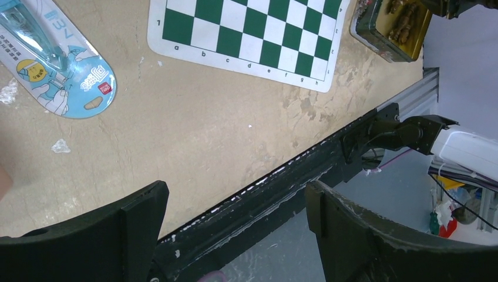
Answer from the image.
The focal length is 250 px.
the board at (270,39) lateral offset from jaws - Right: 3.6 cm
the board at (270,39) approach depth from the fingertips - 30.8 cm
